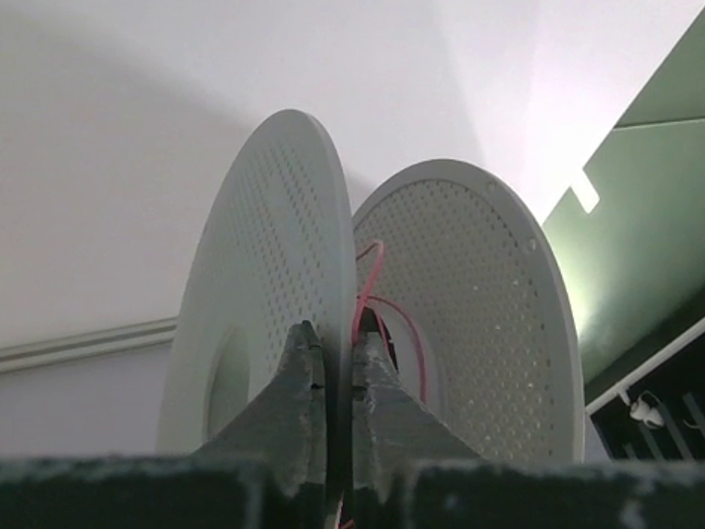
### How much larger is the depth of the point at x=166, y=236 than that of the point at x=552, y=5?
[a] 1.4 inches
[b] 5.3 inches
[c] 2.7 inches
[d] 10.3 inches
b

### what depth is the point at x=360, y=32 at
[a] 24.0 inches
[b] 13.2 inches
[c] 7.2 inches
a

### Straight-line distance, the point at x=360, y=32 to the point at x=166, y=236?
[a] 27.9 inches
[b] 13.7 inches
b

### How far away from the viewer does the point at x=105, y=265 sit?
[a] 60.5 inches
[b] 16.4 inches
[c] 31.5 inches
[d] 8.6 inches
c

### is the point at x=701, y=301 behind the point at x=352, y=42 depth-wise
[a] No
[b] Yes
b

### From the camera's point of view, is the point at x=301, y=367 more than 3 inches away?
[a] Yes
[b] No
a

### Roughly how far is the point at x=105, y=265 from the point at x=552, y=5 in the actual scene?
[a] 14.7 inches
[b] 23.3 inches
b

